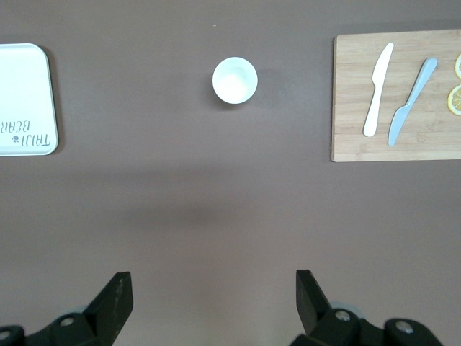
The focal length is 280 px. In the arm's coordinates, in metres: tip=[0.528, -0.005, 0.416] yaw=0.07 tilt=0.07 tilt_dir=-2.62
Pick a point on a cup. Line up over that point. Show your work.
Cup: pixel (234, 76)
Spot straight below the gripper: (237, 173)
Offset right in the picture ≈ -0.001 m
Offset up in the picture ≈ 0.180 m
Picture right, in the arm's axes = (cos(yaw), sin(yaw)) = (cos(0.07), sin(0.07)) = (0.998, 0.070)
Picture up, in the arm's axes = (-sin(yaw), cos(yaw)) = (-0.070, 0.998)
Move = offset right × picture right + offset up × picture up = -0.001 × (0.998, 0.070) + 0.180 × (-0.070, 0.998) = (-0.014, 0.180) m
Target = tip + move = (0.528, -0.005) + (-0.014, 0.180) = (0.514, 0.175) m
Length of the move = √((-0.014)² + 0.180²) = 0.181 m
Lined up before the move (within 0.02 m)? 0.181 ≥ 0.02, so no
